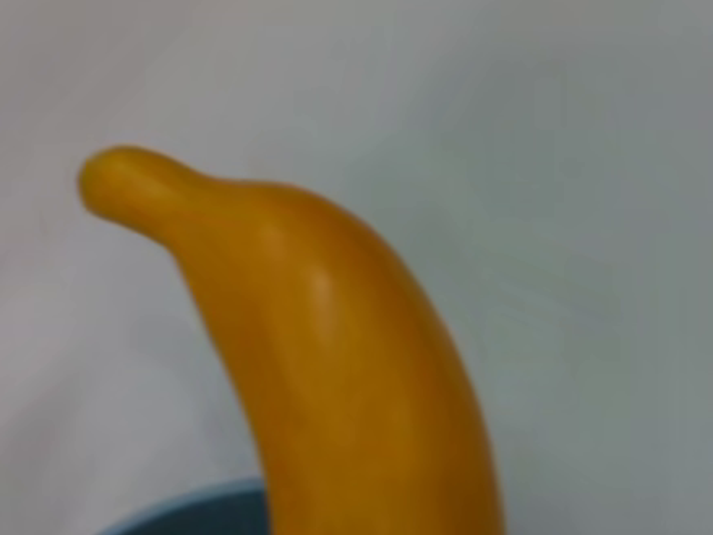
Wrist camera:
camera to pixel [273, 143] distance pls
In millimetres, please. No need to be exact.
Roughly 337 mm from the viewpoint.
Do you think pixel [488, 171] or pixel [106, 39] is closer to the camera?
I'd say pixel [488, 171].
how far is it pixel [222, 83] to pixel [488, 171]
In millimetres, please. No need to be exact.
Around 112 mm, point to point.
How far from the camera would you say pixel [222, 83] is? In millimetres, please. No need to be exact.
361 mm, roughly.
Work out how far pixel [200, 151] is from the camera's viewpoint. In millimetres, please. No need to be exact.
345 mm from the camera.
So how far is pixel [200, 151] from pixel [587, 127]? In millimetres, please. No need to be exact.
That's roughly 132 mm.
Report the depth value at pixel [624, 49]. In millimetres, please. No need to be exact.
It's 311 mm away.
